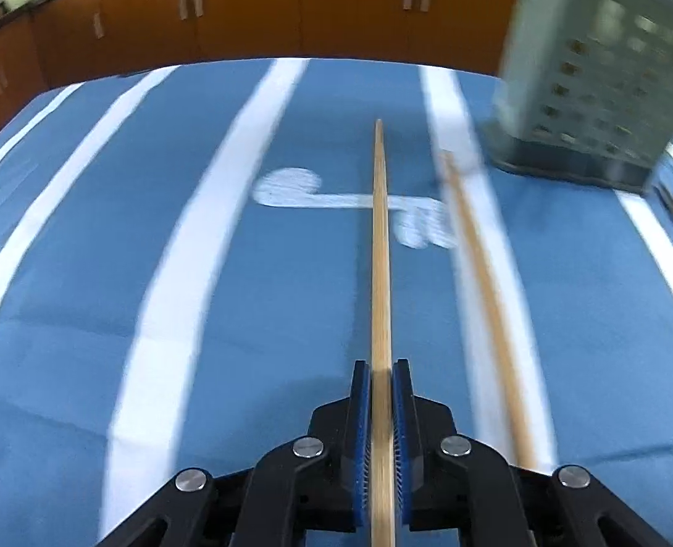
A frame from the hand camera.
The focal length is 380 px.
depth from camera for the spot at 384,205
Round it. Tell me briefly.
In this image, the depth of the spot at 384,205 is roughly 18 centimetres.

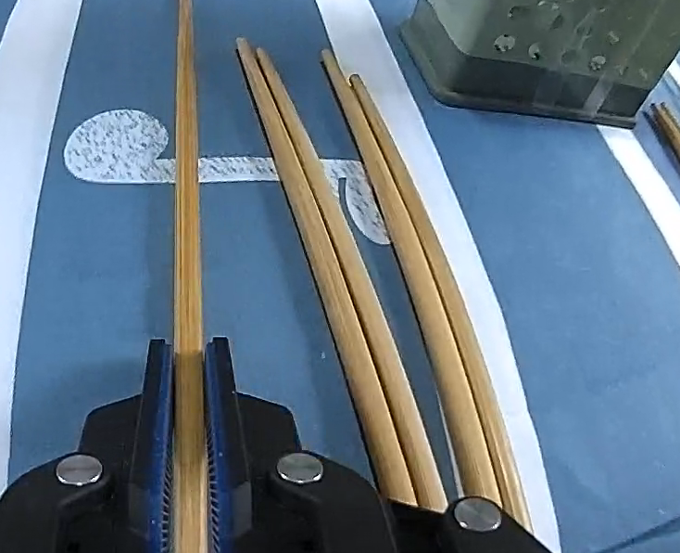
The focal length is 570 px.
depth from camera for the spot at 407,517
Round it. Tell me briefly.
In this image, the depth of the spot at 407,517 is roughly 8 centimetres.

